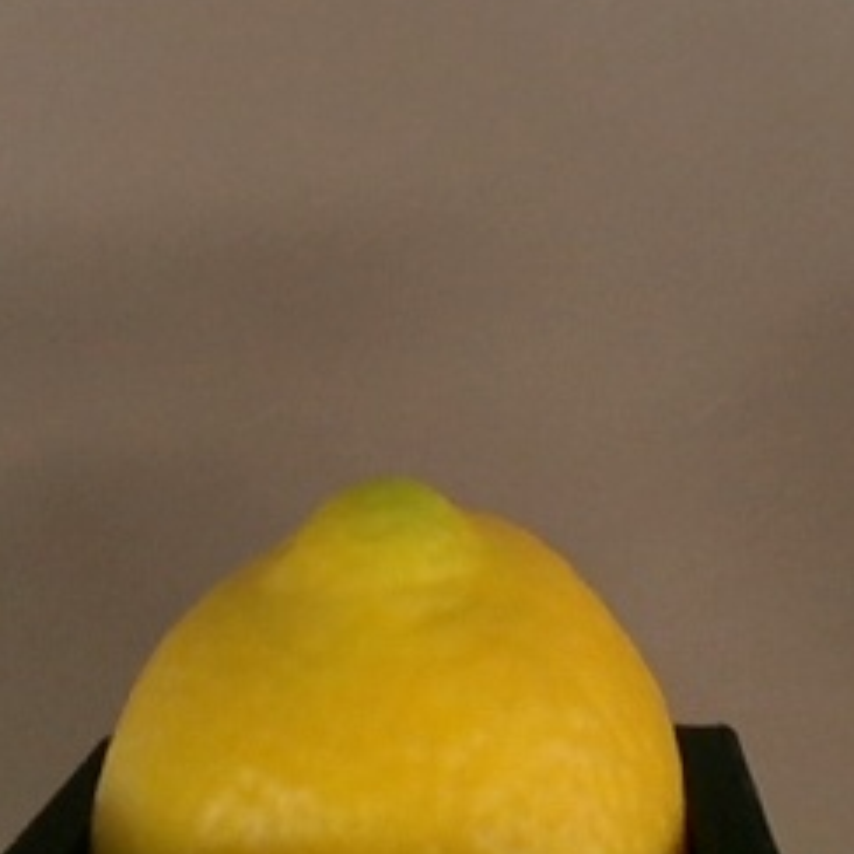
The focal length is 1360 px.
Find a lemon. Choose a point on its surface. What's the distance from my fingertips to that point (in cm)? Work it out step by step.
Where the fingertips would meet: at (413, 785), depth ≈ 16.4 cm
Lemon: at (390, 831), depth ≈ 11.4 cm
Ahead = object depth - fingertip depth = 11.4 - 16.4 = -5.0 cm
Right of the fingertips ≈ 0.1 cm
Down from the fingertips ≈ -1.4 cm
Distance = √(ahead² + right² + down²) = √((-5.0)² + 0.1² + (-1.4)²) = 5.2 cm
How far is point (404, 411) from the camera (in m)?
0.299
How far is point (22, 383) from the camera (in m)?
0.297
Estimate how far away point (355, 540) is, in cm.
13.4
